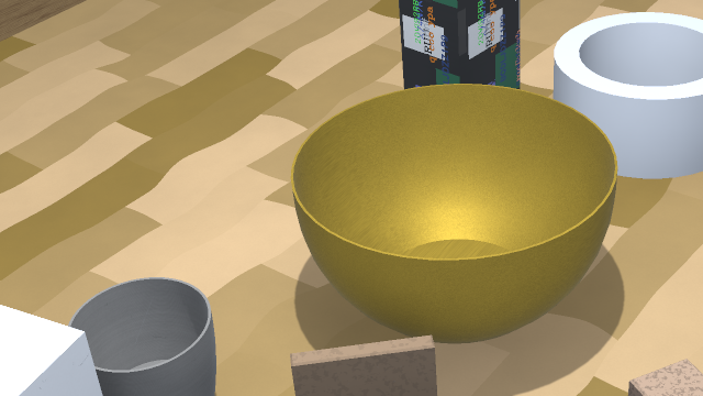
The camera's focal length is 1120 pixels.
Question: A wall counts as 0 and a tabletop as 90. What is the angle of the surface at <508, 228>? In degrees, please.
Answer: 46 deg

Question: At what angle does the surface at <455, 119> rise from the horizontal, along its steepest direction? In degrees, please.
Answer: 83 deg

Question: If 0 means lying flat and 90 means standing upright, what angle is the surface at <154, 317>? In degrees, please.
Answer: 84 deg

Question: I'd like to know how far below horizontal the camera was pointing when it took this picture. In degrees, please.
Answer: 34 deg

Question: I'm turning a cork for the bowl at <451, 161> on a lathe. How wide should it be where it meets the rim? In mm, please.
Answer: 138 mm

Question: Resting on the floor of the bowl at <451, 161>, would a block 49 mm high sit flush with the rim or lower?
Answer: yes

